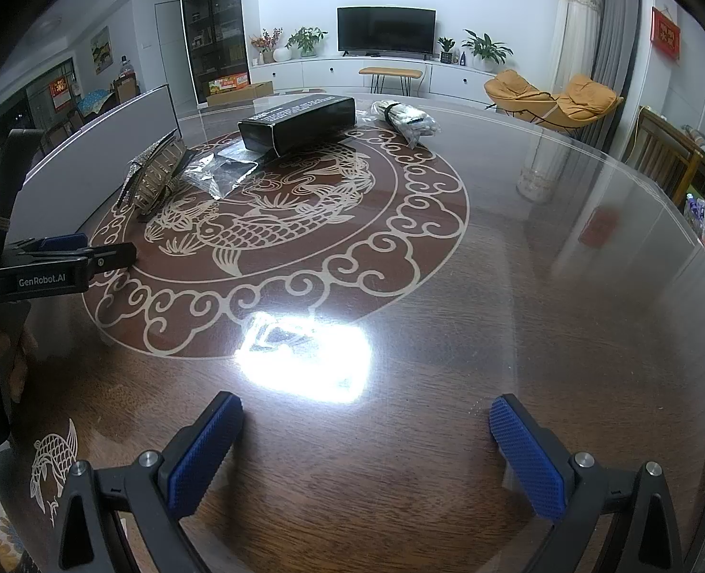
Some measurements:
Distance of pixel [331, 379] from the lens (centimeters)? Roughly is fine. Just the number. Answer: 11
How much distance separates the camera from pixel [182, 363] (centimeters)? Roughly is fine. Just the number. Answer: 11
Which one is more in the foreground, pixel [249, 79] or pixel [146, 298]? Answer: pixel [146, 298]
Along the viewing direction, how far away is pixel [564, 99] (centimeters)? Roughly is fine. Just the number. Answer: 126
Pixel [546, 485] and pixel [605, 317]: which one is nearer to the camera? Answer: pixel [546, 485]
I'm wondering how far pixel [564, 99] is from pixel [331, 379]. Report lengths in centimeters. Roughly is fine. Just the number. Answer: 223
